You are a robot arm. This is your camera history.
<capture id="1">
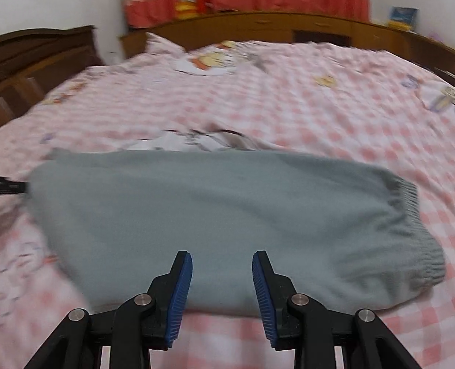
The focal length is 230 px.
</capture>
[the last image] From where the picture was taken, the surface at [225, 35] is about one thousand seven hundred seventy-eight millimetres away.
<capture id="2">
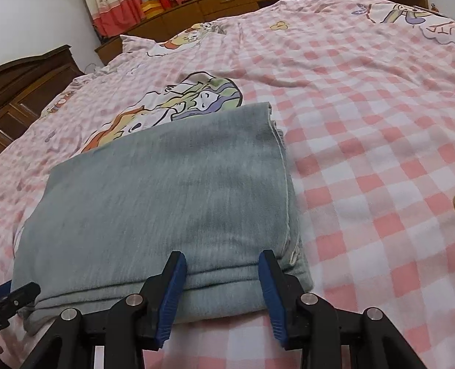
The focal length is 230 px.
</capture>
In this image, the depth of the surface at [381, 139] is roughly one hundred forty-one millimetres.
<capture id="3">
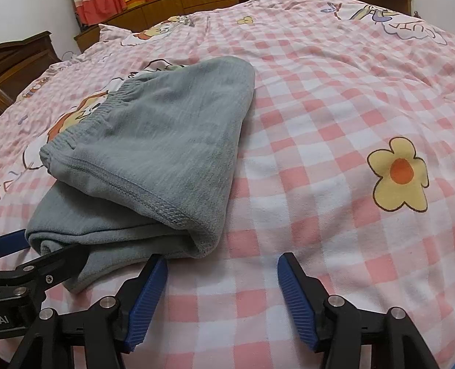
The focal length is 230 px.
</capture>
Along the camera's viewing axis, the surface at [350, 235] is one hundred one millimetres out.
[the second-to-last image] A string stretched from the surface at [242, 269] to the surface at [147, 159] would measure one hundred twenty-eight millimetres.
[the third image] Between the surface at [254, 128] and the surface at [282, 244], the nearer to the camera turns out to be the surface at [282, 244].
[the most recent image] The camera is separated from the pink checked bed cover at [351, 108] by one hundred fifty-four millimetres.
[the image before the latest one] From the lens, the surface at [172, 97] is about three hundred forty-nine millimetres away.
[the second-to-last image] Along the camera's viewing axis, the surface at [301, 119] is one hundred ninety-eight millimetres out.
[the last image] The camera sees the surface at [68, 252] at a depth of one hundred nine millimetres.
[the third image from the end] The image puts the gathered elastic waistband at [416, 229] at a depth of one hundred fifty-four millimetres.
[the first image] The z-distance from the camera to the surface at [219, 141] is three hundred ten millimetres.
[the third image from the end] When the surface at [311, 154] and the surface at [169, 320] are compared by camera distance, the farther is the surface at [311, 154].
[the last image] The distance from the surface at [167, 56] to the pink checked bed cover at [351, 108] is three hundred sixty-one millimetres.
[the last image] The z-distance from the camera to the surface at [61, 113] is three hundred ninety-one millimetres.
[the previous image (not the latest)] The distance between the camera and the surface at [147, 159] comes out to one hundred ninety millimetres.
